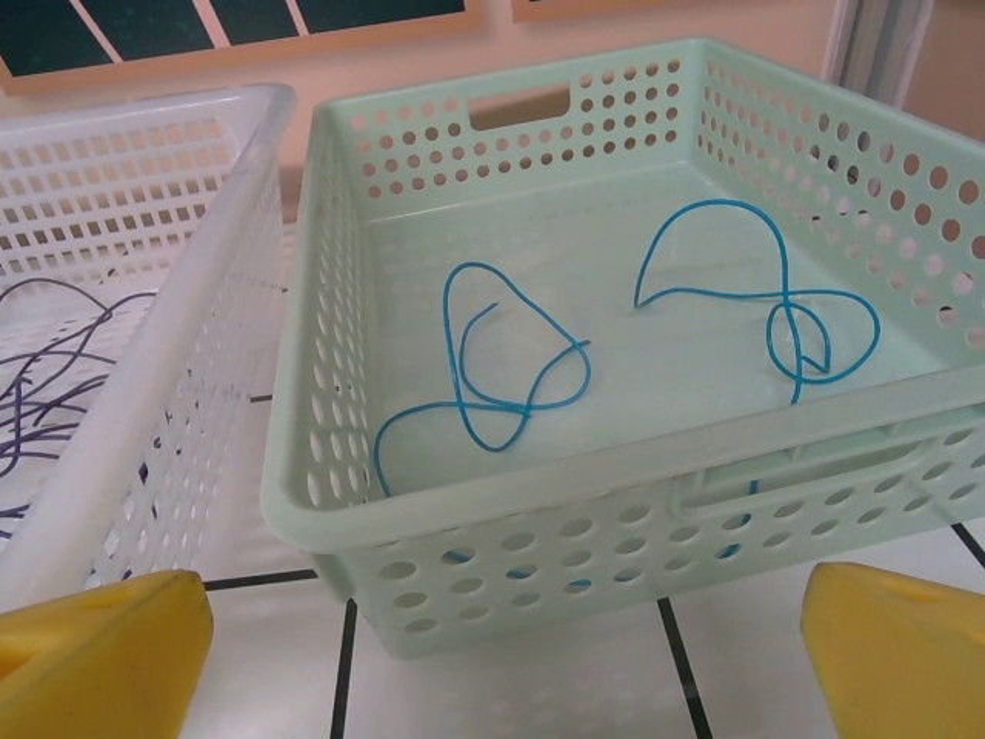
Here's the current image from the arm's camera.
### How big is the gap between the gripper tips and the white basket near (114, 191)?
about 356 mm

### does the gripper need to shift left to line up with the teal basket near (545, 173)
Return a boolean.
false

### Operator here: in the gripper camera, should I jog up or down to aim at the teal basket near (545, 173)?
up

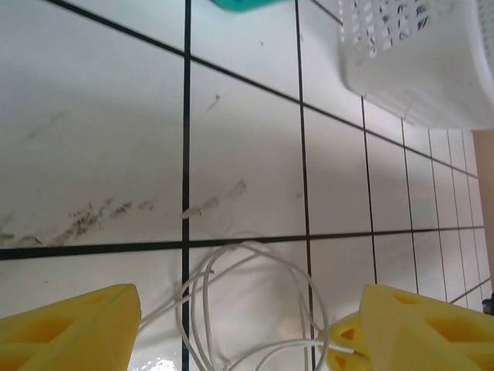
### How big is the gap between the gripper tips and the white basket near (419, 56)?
about 210 mm

